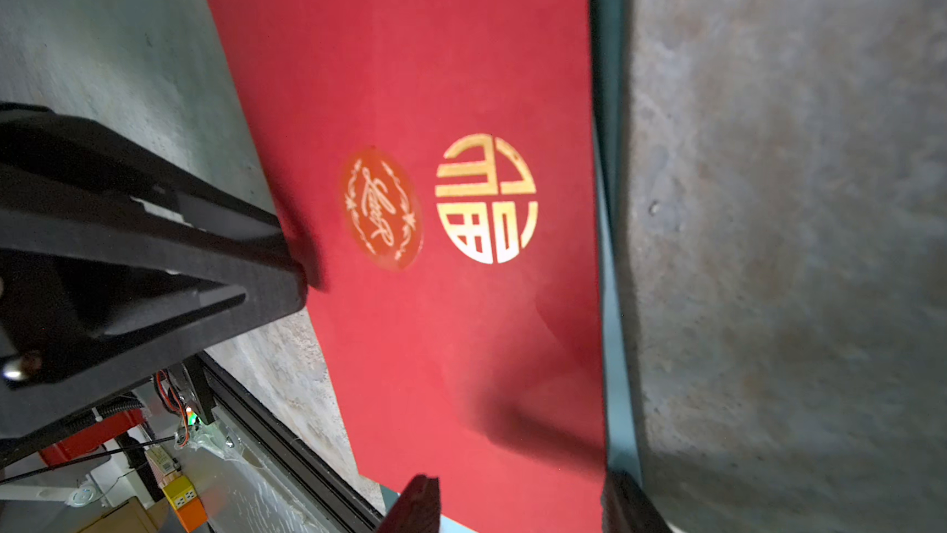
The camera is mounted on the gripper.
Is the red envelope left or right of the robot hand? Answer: Left
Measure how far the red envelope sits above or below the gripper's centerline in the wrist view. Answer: Up 3.6 inches
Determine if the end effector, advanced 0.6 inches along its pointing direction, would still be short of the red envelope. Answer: Yep
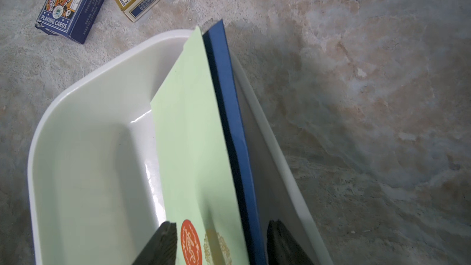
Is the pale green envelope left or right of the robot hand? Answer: Left
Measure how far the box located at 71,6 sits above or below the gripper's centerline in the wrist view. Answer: Up 3.7 inches
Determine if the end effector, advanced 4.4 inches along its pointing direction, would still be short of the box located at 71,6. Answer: Yep
